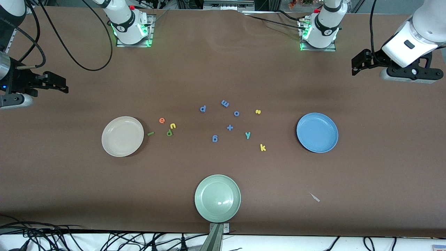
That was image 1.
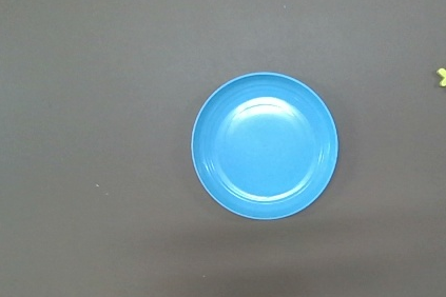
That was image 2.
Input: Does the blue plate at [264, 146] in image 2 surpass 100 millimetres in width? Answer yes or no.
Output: Yes.
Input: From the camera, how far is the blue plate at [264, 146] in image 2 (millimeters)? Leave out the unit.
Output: 567
